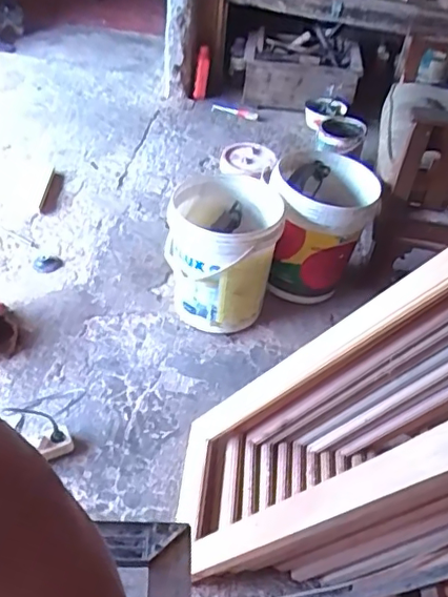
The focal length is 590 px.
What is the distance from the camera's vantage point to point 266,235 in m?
1.499

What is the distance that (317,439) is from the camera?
137.4cm

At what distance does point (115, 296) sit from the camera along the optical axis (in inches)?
70.80

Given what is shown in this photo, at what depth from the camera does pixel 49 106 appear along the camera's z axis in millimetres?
2512

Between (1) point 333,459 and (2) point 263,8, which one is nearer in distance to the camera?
(1) point 333,459

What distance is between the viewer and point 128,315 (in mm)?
1745

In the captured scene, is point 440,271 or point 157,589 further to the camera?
point 440,271

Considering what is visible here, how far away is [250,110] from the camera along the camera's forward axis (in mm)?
2609

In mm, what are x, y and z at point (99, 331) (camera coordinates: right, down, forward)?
(-365, 97, 1701)

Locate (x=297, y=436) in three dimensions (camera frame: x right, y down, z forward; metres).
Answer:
(0.171, 0.325, 1.377)

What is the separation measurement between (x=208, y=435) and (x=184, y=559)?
2.853ft

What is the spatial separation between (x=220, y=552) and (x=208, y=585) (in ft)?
0.600

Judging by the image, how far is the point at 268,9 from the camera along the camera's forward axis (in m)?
2.444

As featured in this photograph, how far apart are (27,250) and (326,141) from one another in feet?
3.781

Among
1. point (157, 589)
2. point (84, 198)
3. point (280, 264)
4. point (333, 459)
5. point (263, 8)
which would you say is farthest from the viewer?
point (263, 8)

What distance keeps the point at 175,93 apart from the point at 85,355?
4.839 feet

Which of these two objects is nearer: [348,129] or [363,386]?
[363,386]

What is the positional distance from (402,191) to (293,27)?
1.196 m

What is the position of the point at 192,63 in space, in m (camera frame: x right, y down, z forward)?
(-0.134, -0.998, 2.535)

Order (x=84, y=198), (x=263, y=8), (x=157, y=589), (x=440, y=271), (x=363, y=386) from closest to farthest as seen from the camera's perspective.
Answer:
(x=157, y=589) < (x=440, y=271) < (x=363, y=386) < (x=84, y=198) < (x=263, y=8)

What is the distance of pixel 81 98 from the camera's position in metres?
2.631

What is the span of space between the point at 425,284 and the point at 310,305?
0.790 m

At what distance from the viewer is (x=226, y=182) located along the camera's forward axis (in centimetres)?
175.2
